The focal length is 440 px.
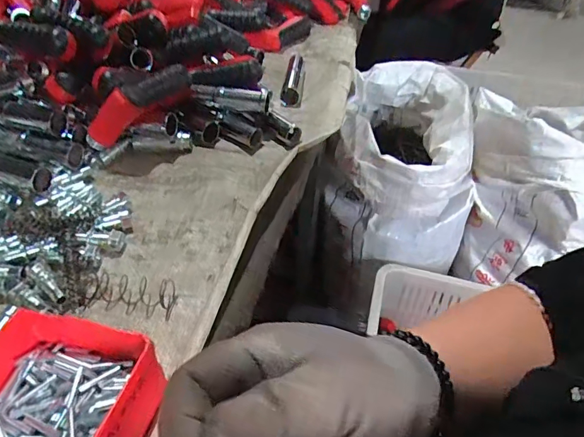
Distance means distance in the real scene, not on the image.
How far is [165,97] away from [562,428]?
492 mm

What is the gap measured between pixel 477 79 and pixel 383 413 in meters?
1.473

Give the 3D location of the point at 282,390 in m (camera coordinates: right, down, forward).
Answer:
(-0.004, 0.067, 0.172)

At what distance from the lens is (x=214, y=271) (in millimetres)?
399

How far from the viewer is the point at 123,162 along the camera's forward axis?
1.758 ft

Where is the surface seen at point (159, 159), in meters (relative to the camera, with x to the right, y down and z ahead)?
(-0.162, -0.072, 0.545)

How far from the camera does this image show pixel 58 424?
28.1 centimetres

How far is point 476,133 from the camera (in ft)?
2.849

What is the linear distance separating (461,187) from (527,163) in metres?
0.118

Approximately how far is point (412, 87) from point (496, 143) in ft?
0.804

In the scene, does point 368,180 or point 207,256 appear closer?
point 207,256

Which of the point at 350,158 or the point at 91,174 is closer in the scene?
the point at 91,174

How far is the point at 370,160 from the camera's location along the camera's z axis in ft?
2.470

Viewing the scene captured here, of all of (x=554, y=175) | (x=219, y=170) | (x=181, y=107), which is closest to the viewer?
(x=219, y=170)

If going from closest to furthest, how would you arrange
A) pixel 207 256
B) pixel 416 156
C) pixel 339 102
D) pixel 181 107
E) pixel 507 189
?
pixel 207 256 → pixel 181 107 → pixel 339 102 → pixel 507 189 → pixel 416 156

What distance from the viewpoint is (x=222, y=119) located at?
570 millimetres

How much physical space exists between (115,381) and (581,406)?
0.894 ft

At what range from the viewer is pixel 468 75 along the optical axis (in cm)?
142.6

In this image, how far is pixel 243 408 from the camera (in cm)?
16.1

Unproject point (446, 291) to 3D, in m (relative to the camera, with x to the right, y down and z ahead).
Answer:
(0.291, 0.137, 0.835)

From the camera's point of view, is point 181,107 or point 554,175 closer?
point 181,107

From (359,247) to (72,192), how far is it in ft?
1.873

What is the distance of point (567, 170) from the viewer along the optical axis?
751mm
